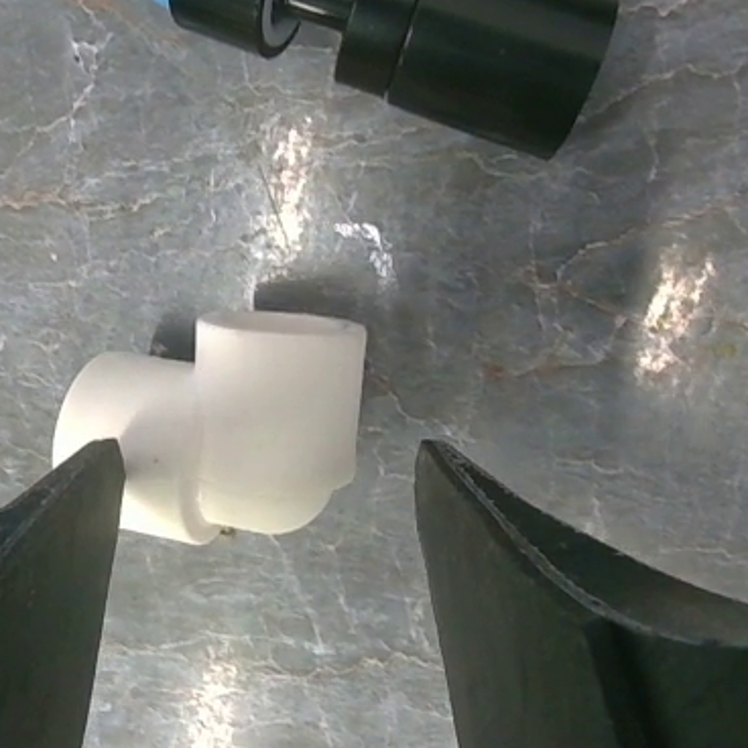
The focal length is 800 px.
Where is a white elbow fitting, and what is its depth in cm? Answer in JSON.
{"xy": [234, 438], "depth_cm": 14.9}
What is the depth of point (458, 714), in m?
0.118
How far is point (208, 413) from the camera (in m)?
0.151
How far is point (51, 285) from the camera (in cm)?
19.2
